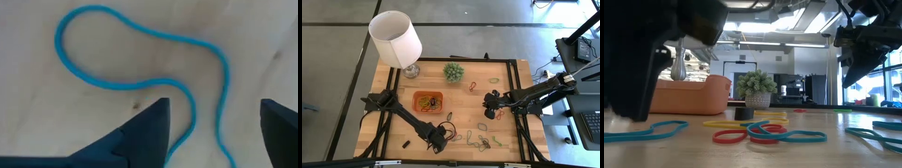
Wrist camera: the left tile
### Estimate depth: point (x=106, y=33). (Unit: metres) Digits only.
0.111

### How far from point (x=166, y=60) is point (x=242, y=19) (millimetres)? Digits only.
41

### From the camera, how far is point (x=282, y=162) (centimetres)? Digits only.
8.0

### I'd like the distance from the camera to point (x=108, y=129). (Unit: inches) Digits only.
4.9

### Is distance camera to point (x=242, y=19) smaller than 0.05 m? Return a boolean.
False

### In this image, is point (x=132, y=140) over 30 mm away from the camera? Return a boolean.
True

